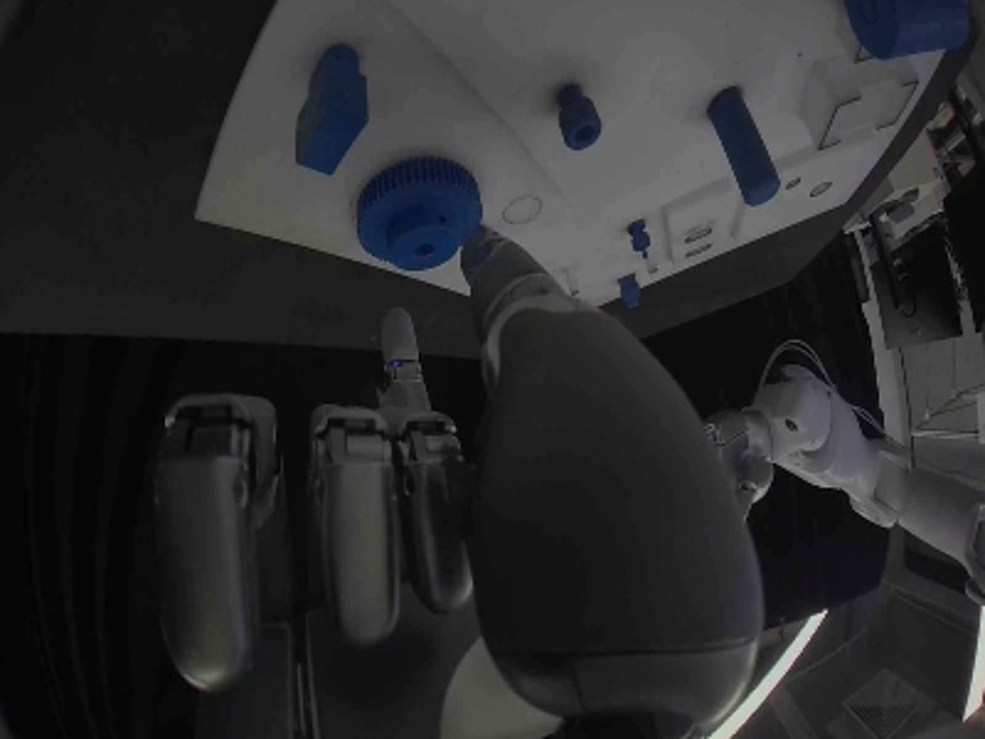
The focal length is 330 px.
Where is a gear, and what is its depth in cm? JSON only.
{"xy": [417, 208], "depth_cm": 13.2}
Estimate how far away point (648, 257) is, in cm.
25.7
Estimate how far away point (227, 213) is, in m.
0.115
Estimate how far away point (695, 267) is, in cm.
33.0
